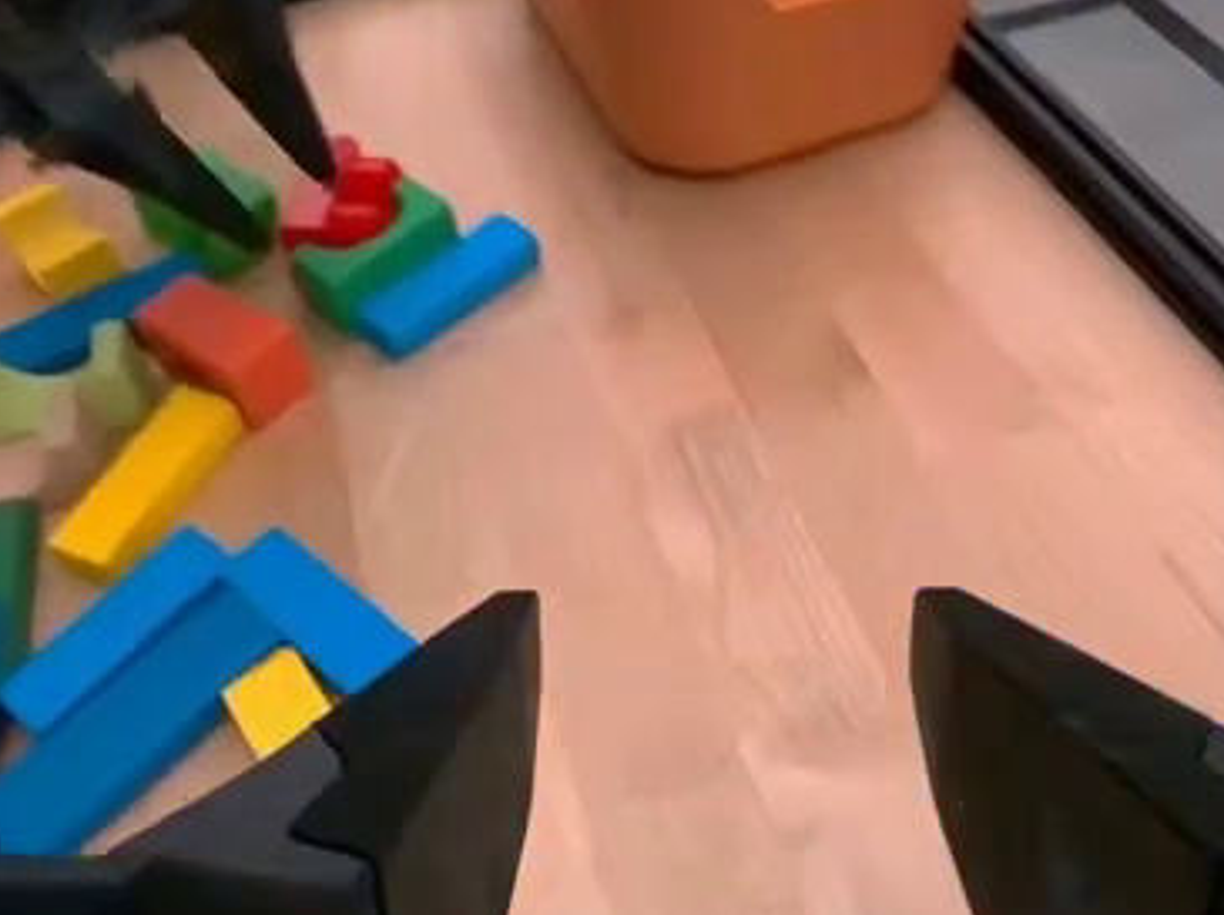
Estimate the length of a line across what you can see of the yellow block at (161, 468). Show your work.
Actual size ≈ 7.6 cm
Edges: (80, 568), (220, 397)
Size in the image = √((220 - 80)² + (568 - 397)²) = 221 px
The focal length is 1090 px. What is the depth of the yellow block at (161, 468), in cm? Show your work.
Depth = focal length × actual size / size in the image = 1090 × 7.6 / 221 = 37.5 cm
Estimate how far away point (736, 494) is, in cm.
35.9
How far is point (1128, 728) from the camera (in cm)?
7.5
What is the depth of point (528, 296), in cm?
43.2
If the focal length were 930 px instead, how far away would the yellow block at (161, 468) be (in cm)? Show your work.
Depth = focal length × actual size / size in the image = 930 × 7.6 / 221 = 32.0 cm
